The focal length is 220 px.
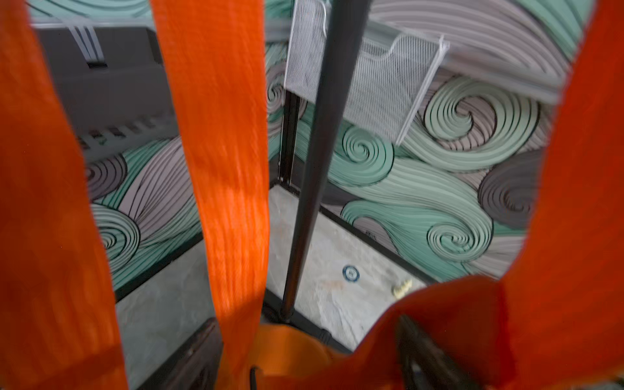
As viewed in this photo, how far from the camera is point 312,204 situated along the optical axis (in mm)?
233

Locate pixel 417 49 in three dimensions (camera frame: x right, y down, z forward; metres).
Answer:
(0.158, -0.202, 0.314)

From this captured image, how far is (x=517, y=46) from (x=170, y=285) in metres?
0.703

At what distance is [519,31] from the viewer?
308 millimetres

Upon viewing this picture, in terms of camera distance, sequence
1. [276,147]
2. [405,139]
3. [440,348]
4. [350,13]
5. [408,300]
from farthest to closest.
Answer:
[276,147] > [405,139] > [350,13] > [408,300] > [440,348]

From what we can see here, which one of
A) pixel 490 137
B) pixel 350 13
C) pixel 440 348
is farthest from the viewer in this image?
pixel 490 137

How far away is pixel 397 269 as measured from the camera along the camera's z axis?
1.781ft

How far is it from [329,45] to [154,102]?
16.4 centimetres

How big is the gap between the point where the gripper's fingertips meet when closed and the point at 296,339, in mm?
317

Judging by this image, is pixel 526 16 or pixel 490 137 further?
pixel 490 137

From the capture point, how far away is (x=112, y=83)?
16.9 centimetres

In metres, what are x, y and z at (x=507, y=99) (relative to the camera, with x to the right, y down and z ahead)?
(0.320, -0.150, 0.350)

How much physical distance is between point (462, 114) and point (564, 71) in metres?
0.121

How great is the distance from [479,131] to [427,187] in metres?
0.143

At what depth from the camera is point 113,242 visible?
1.299 ft

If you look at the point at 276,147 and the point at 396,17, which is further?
the point at 276,147

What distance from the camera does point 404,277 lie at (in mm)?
532

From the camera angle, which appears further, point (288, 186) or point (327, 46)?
point (288, 186)

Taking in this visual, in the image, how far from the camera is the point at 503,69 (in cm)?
32.3

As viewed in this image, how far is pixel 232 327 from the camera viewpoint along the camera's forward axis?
0.095 m

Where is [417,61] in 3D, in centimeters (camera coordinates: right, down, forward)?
(16.0, -18.8, 31.9)

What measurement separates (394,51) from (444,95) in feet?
0.450

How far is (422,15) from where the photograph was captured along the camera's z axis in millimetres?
361

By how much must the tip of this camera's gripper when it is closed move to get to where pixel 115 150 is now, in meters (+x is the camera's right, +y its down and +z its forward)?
(-0.170, -0.090, 0.098)

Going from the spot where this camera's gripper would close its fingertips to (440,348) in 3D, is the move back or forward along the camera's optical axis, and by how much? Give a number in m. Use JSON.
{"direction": "back", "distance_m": 0.025}

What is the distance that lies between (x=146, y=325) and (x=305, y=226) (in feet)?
1.205

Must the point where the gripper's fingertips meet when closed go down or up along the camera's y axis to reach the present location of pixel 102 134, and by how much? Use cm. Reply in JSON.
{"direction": "up", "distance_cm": 10.0}
